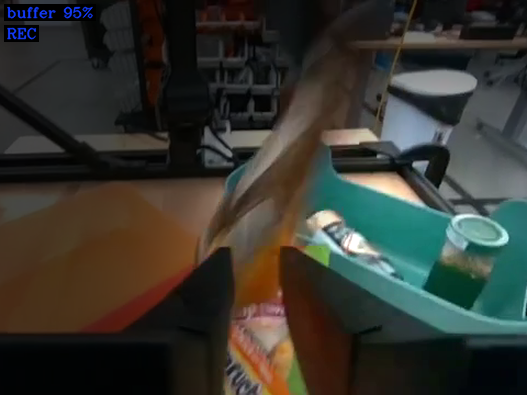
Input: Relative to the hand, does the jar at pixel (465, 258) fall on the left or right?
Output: right
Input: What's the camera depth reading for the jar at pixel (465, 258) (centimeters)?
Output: 30.5 cm
